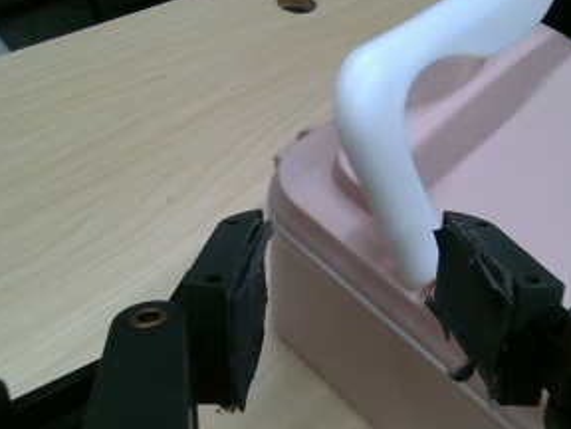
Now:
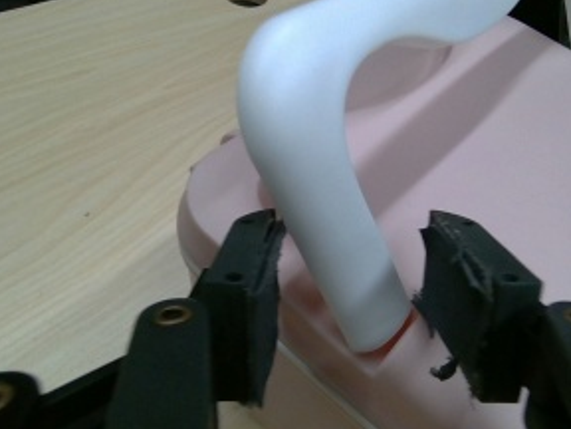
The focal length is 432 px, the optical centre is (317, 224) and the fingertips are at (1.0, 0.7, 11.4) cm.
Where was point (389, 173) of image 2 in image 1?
[432, 161]
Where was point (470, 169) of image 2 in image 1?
[498, 156]
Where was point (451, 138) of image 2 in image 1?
[483, 130]
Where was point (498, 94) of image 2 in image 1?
[525, 92]
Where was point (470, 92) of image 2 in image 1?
[501, 91]
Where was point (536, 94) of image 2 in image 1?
[558, 92]
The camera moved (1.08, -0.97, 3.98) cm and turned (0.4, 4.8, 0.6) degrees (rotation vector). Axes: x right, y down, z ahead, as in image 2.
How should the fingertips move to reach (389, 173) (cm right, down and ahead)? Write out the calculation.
In image 1: (432, 161)
Lens distortion: small
Without the rotation = (432, 161) rotated by (-0.4, -4.8, -0.6) degrees = (393, 164)
Parallax in y = 164 - 173 = -9 px, too small to triangulate
Depth by eye: about 16.9 cm
Right of the camera = (x - centre x) * depth / focal length = (389 - 317) * 16.9 / 432 = 2.8 cm
Down from the camera = (y - centre y) * depth / focal length = (173 - 224) * 16.9 / 432 = -2.0 cm
Offset = (right, down, depth) - fingertips = (2.8, -2.0, 16.9) - (1.0, 0.7, 11.4) = (1.8, -2.7, 5.5) cm
Is that point where the fingertips would close? no
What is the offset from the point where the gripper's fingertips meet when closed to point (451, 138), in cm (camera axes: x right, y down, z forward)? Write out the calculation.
In image 1: (483, 130)
Lens distortion: small
Without the rotation = (483, 130) rotated by (-0.4, -4.8, -0.6) degrees = (442, 134)
Parallax in x = 442 - 451 = -9 px, too small to triangulate
Depth by eye: about 18.3 cm
Right of the camera = (x - centre x) * depth / focal length = (451 - 317) * 18.3 / 432 = 5.7 cm
Down from the camera = (y - centre y) * depth / focal length = (138 - 224) * 18.3 / 432 = -3.6 cm
Offset = (right, down, depth) - fingertips = (5.7, -3.6, 18.3) - (1.0, 0.7, 11.4) = (4.7, -4.3, 6.9) cm
Is that point where the fingertips would close? no
